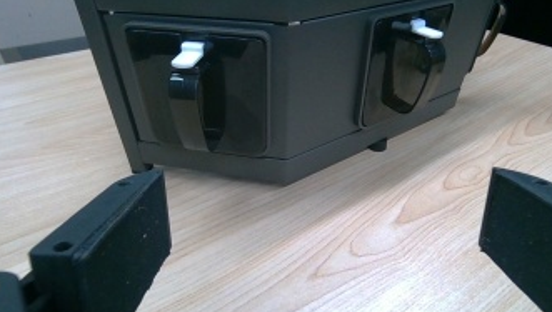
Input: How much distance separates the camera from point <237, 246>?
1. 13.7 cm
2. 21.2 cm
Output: 2
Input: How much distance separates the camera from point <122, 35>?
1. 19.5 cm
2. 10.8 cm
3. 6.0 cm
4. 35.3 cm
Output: 1
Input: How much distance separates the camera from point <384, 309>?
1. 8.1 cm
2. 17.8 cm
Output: 2
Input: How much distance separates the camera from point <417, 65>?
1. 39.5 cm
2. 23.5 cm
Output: 2
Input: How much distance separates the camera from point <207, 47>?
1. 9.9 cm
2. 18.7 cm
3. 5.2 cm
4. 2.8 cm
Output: 2
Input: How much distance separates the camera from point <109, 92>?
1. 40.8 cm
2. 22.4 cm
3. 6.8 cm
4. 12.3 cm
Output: 2
